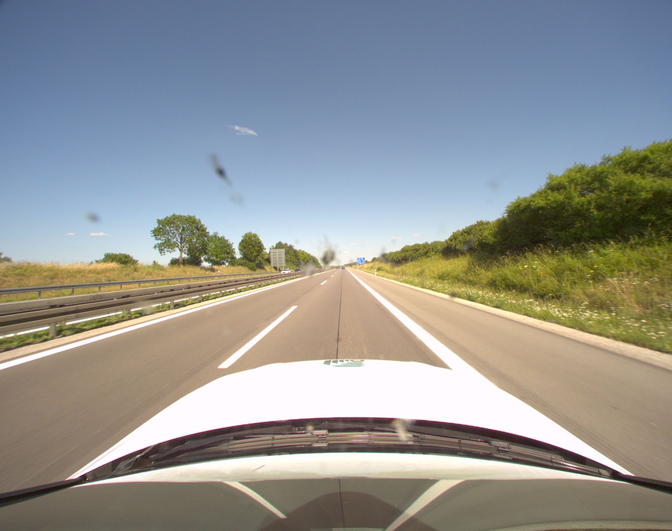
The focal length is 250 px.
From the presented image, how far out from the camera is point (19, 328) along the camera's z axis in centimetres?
506

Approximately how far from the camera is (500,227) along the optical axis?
48.5ft

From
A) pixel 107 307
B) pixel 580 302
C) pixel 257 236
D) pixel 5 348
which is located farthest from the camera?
pixel 257 236

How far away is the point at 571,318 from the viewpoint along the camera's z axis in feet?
22.6

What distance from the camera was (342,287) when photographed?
18.1m

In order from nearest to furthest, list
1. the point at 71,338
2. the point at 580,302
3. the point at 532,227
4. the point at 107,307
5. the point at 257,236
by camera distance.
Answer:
the point at 71,338 → the point at 107,307 → the point at 580,302 → the point at 532,227 → the point at 257,236

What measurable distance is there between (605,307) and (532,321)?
2705 millimetres

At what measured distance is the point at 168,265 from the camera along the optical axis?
4370 cm

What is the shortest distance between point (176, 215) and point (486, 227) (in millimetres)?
44469

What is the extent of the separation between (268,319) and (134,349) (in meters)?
3.14

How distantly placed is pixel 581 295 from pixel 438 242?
26.3 metres

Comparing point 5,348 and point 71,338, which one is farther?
point 71,338

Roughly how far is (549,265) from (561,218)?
3.36 m

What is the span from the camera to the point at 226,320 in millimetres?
7364

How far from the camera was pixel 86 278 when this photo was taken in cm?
2348

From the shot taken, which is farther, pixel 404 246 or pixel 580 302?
pixel 404 246

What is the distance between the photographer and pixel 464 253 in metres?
23.9

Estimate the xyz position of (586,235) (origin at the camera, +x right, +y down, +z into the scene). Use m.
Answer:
(10.57, -1.22, 10.80)

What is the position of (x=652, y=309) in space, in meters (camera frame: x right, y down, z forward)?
(7.97, 1.14, 6.43)

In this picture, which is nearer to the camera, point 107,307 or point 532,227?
point 107,307

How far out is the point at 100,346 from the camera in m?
4.99

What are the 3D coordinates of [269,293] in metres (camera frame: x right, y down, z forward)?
(-4.29, 1.72, 15.08)

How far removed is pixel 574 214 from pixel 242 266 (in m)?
73.6
